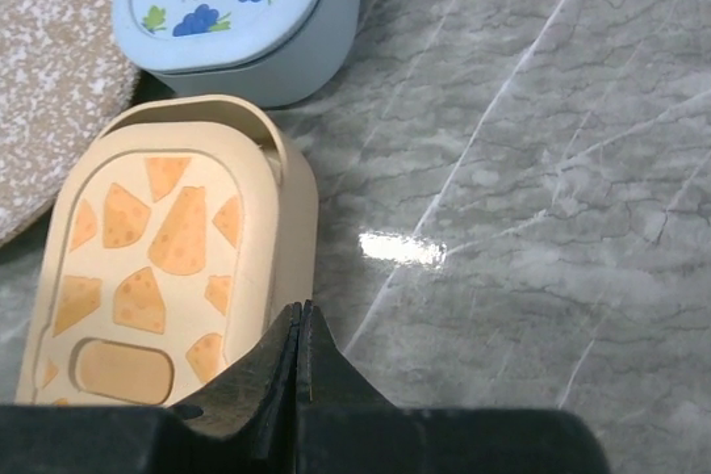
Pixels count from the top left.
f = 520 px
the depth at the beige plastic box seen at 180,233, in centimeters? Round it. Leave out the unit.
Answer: 18
